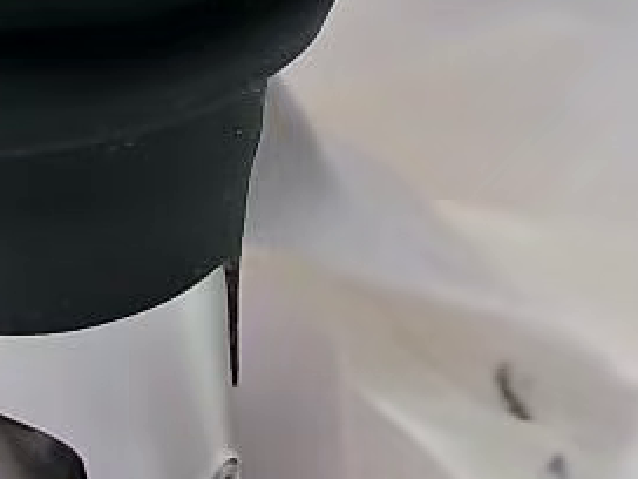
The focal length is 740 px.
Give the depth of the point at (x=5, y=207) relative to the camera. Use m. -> Maybe 0.068 meters.
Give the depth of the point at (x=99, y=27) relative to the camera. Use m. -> Maybe 0.059 meters.
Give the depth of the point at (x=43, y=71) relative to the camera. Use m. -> Maybe 0.058 meters.
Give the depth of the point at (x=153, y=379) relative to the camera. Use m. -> Maybe 0.077 meters.
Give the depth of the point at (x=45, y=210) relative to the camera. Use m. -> Maybe 0.068 meters.
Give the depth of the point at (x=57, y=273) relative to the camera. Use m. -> Maybe 0.070 meters.
